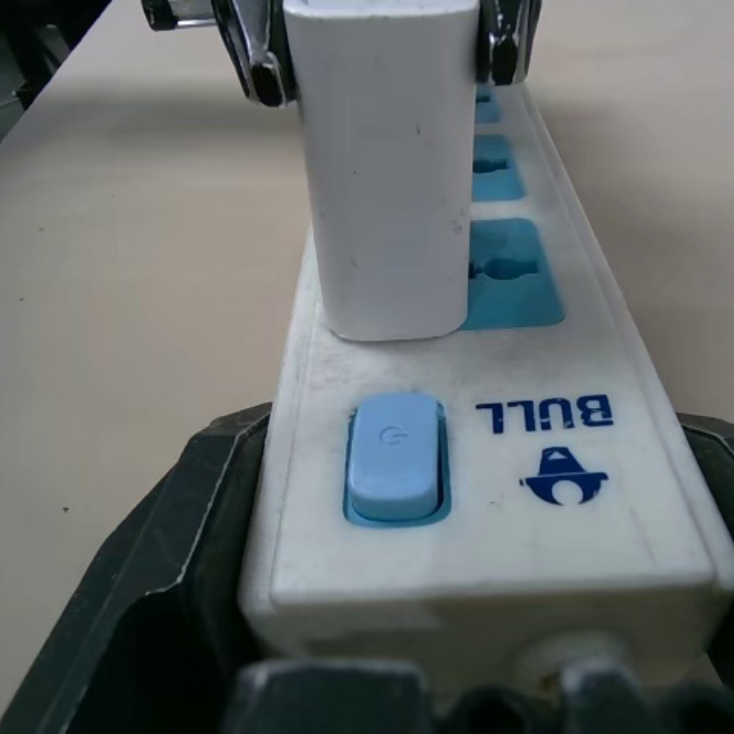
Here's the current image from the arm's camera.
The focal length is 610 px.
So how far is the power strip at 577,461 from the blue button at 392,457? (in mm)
Somewhere around 22 mm.

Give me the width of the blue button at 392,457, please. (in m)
Best guess: 0.010 m.

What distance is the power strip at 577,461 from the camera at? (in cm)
Looks like 7.1 cm.

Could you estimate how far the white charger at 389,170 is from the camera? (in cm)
7.3 cm, roughly.

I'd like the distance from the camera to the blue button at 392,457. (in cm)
It's 6.8 cm away.

